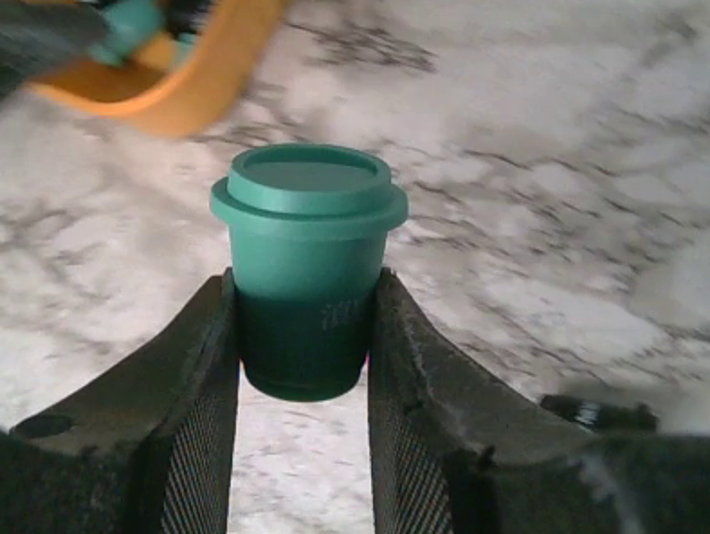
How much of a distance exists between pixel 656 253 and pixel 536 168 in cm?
6.4

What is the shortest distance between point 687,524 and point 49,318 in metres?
0.401

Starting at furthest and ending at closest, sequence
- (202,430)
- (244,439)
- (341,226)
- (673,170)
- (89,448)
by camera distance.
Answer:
(244,439)
(673,170)
(341,226)
(202,430)
(89,448)

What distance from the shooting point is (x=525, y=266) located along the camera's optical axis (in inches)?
12.73

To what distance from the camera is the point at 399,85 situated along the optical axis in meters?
0.360

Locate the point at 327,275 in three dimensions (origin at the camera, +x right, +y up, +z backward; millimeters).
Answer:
(-5, -1, -125)

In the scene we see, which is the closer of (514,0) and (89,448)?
(89,448)

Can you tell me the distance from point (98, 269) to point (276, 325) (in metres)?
0.286

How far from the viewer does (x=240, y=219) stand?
122mm

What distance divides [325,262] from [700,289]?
0.232 meters

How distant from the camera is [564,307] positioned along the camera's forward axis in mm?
314

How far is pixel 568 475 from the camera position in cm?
3.6

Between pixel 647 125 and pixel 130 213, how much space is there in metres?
0.268

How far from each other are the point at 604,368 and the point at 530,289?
44mm

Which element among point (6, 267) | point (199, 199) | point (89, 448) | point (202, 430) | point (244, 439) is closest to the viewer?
point (89, 448)

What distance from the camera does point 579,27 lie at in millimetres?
344

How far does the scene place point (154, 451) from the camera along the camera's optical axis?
67 mm

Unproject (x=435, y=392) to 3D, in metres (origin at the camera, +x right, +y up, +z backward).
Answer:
(0.009, -0.015, -0.087)

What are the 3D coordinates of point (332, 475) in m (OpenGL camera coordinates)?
(-0.011, -0.093, -0.326)

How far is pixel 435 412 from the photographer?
8.1cm

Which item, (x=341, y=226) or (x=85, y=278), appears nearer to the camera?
(x=341, y=226)

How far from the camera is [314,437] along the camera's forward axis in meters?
0.332

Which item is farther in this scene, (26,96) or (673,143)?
(26,96)
